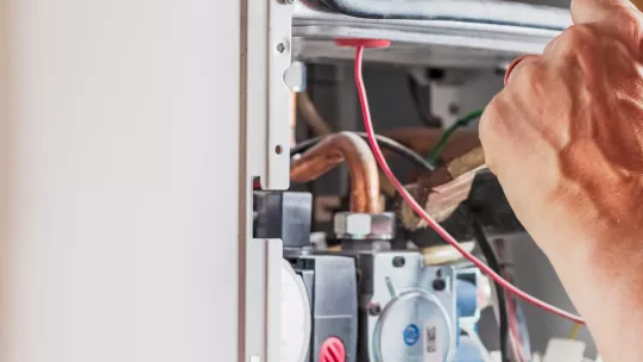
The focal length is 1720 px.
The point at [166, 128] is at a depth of 35 inches.
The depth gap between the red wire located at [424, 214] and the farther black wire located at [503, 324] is 7 inches.
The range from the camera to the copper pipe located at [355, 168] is 44 inches.
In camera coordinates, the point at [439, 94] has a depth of 56 inches.
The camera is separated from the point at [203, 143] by 35 inches.
